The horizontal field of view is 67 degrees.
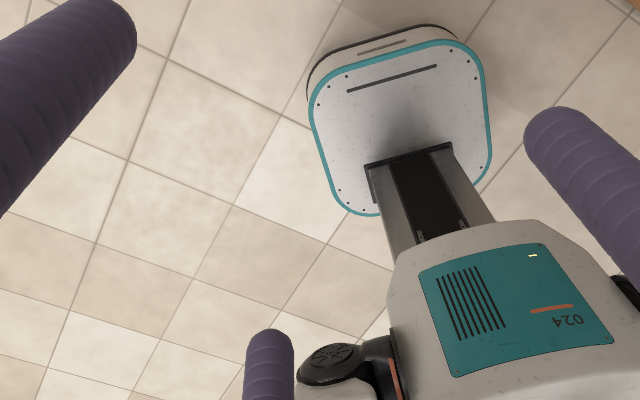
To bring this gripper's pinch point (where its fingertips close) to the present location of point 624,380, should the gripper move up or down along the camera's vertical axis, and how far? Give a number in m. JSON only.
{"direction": "down", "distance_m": 0.202}

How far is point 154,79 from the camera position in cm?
152.9

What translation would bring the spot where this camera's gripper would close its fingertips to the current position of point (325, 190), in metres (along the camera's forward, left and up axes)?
(1.634, -0.022, 0.031)

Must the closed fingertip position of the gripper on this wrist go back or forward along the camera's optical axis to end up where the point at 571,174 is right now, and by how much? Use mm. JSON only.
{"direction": "back", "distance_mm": 34}

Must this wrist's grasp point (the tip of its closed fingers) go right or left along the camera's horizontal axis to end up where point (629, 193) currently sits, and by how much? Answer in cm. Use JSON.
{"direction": "right", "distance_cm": 6.1}

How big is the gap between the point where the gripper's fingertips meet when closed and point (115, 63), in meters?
0.065

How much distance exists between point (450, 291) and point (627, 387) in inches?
8.93

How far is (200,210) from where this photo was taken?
1795mm

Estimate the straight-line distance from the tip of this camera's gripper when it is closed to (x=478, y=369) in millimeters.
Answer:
506

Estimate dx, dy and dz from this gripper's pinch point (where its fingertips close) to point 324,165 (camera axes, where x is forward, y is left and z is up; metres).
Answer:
(1.287, -0.015, 0.098)

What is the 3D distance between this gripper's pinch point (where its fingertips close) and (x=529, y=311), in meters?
0.556

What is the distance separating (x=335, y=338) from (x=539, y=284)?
165.1 cm

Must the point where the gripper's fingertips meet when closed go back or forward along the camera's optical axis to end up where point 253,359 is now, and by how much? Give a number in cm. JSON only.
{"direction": "forward", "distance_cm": 1.9}

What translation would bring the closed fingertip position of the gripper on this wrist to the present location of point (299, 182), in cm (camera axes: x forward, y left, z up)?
(161.1, 7.3, 6.0)

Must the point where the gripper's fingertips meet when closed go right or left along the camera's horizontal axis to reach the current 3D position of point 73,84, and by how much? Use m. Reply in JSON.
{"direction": "left", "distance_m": 0.038}

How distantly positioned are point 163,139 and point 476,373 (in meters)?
1.356

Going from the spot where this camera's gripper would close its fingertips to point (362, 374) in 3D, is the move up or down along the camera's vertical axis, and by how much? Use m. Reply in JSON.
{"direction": "down", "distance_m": 0.228}

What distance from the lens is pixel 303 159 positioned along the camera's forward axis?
1.703 m

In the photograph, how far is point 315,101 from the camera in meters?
1.321

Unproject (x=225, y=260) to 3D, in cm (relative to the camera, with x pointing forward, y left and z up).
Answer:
(192.5, 37.9, -24.3)
